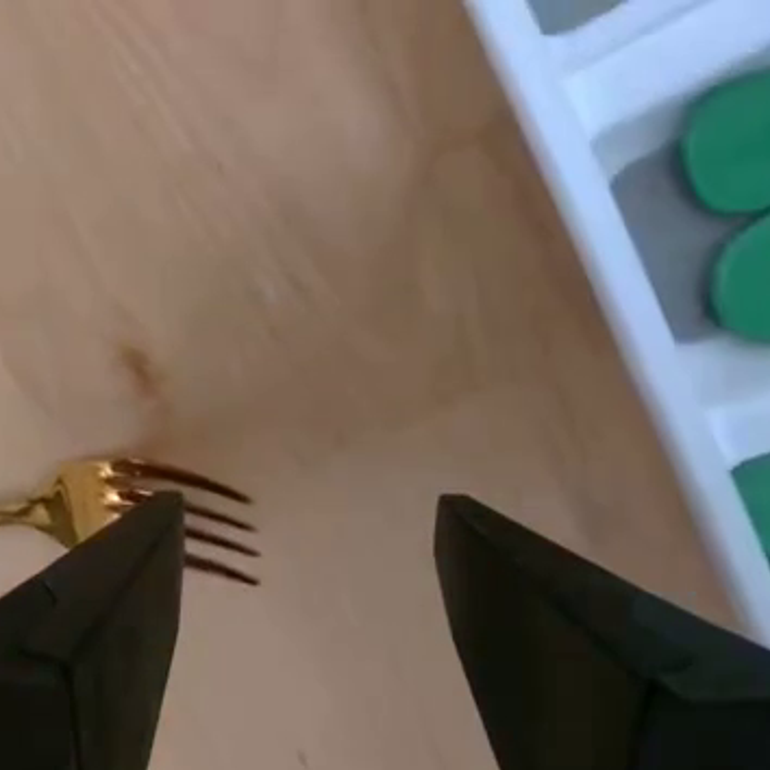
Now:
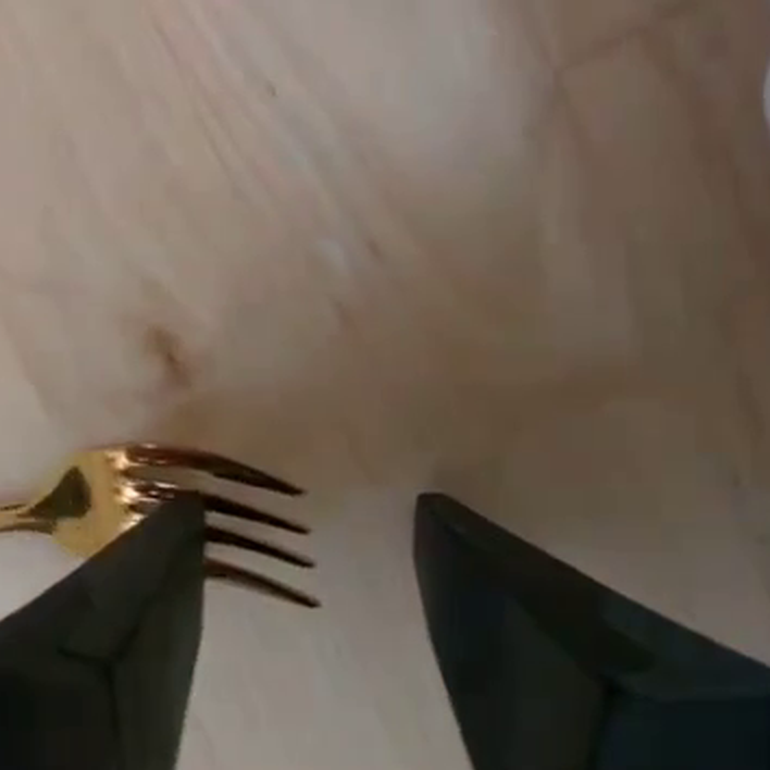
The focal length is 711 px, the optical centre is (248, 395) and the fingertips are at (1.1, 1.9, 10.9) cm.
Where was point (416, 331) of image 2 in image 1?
[331, 354]
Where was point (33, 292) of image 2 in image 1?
[24, 319]
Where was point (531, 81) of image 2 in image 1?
[410, 167]
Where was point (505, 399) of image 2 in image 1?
[397, 409]
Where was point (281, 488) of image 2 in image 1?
[235, 496]
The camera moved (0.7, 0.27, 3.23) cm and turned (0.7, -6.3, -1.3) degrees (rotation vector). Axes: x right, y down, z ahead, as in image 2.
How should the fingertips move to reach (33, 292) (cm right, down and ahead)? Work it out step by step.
In image 1: (24, 319)
Lens distortion: small
With the camera's turn undone = (24, 319) rotated by (-0.7, 6.3, 1.3) degrees = (109, 326)
Disparity in x = 109 - 33 = 76 px
Pixels from centre = 109 - 248 = -139 px
Depth = (focal length * move right - pixels from centre * move ahead) / disparity = (711 * 0.7 - (-139) * 3.23) / 76 = (497.7 - (-448.97)) / 76 = 946.67 / 76 = 12.5 cm
Right of the camera = (x - centre x) * depth / focal length = (33 - 248) * 12.5 / 711 = -3.8 cm
Down from the camera = (y - centre y) * depth / focal length = (292 - 395) * 12.5 / 711 = -1.8 cm
From the fingertips = (right, down, depth) - fingertips = (-3.8, -1.8, 12.5) - (1.1, 1.9, 10.9) = (-4.9, -3.7, 1.6) cm
Between the fingers? no
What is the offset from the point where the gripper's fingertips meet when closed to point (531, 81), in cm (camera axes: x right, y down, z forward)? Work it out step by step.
In image 1: (410, 167)
Lens distortion: small
With the camera's turn undone = (410, 167) rotated by (-0.7, 6.3, 1.3) degrees = (499, 174)
Disparity in y = 174 - 81 = 93 px
Pixels from centre = 174 - 395 = -221 px
Depth = (focal length * move down - pixels from centre * move ahead) / disparity = (711 * 0.27 - (-221) * 3.23) / 93 = (191.97 - (-713.83)) / 93 = 905.8 / 93 = 9.7 cm
Right of the camera = (x - centre x) * depth / focal length = (531 - 248) * 9.7 / 711 = 3.9 cm
Down from the camera = (y - centre y) * depth / focal length = (81 - 395) * 9.7 / 711 = -4.3 cm
From the fingertips = (right, down, depth) - fingertips = (3.9, -4.3, 9.7) - (1.1, 1.9, 10.9) = (2.8, -6.2, -1.2) cm
Between the fingers? no
